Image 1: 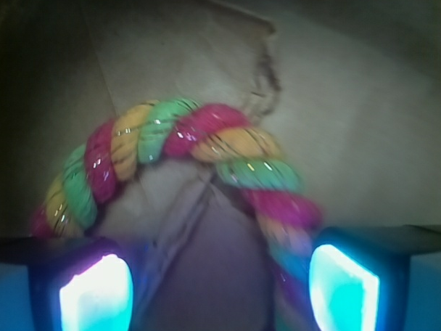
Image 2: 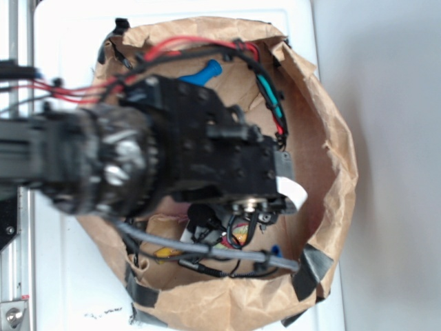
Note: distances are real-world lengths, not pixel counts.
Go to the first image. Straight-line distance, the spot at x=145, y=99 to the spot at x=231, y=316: 81 mm.
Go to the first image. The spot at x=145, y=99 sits 82 mm from the camera.
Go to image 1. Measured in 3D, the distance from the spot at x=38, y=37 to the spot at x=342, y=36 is 113 mm.
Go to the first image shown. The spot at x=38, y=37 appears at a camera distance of 81 mm.
